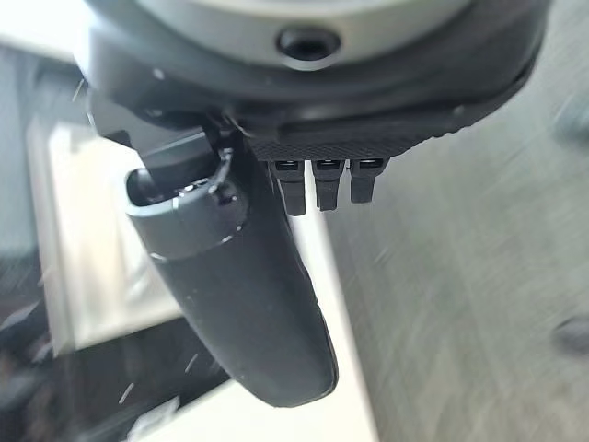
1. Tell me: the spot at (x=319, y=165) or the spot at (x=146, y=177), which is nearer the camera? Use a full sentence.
Depth-wise, of the spot at (x=319, y=165) and the spot at (x=146, y=177), the nearer is the spot at (x=146, y=177).
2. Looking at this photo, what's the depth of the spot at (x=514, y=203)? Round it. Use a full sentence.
The estimated depth of the spot at (x=514, y=203) from the camera is 49 centimeters.
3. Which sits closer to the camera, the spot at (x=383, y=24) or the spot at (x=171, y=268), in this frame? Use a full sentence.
Looking at the spot at (x=383, y=24) and the spot at (x=171, y=268), the camera sits closer to the spot at (x=383, y=24).
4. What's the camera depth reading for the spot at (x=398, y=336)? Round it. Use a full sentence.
The depth of the spot at (x=398, y=336) is 68 centimeters.
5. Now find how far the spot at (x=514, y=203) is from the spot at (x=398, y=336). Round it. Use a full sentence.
The actual distance between the spot at (x=398, y=336) and the spot at (x=514, y=203) is close to 38 centimeters.
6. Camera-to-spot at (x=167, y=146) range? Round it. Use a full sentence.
From the lens, the spot at (x=167, y=146) is about 6 centimeters away.
